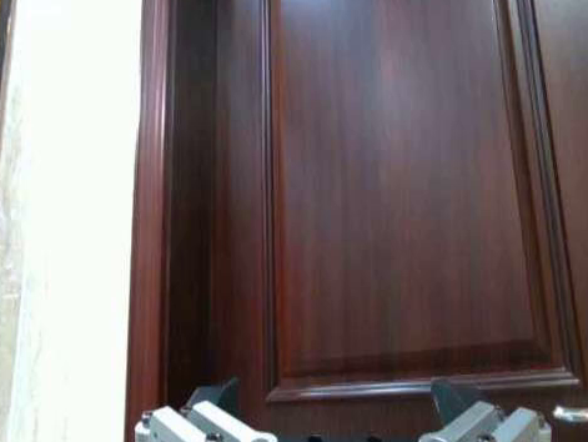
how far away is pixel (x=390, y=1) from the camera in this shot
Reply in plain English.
It's about 66.3 cm away.
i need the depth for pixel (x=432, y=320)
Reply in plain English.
Estimated at 53.8 cm.
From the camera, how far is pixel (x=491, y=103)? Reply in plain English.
Approximately 54.7 cm.
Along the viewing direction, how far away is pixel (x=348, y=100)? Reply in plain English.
It's 67.1 cm away.
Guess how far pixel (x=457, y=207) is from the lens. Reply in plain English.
Around 54.6 cm.
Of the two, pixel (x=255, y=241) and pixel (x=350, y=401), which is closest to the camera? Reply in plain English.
It's pixel (x=350, y=401).
